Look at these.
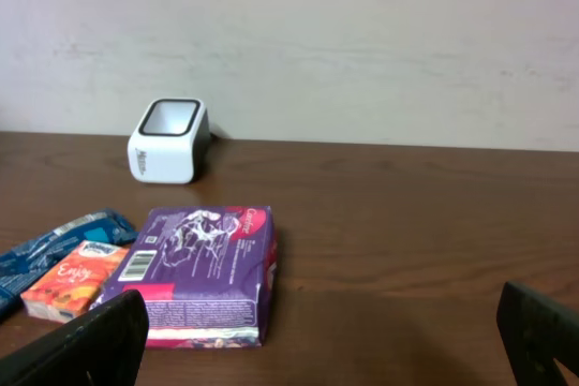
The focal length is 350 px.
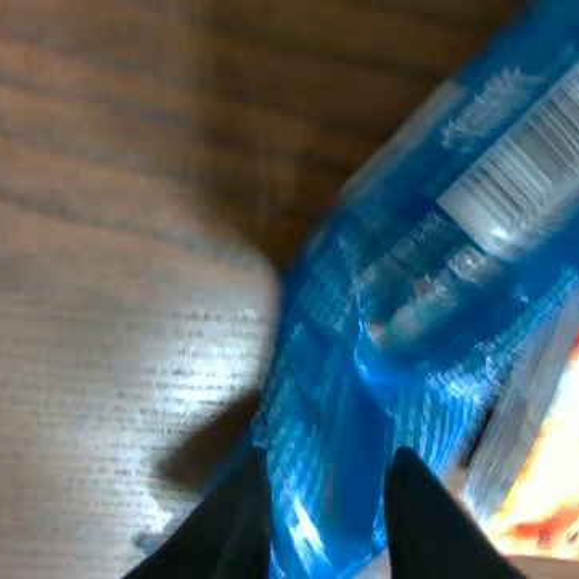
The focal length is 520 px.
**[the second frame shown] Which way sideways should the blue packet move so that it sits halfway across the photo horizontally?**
left

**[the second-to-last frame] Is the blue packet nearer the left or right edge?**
left

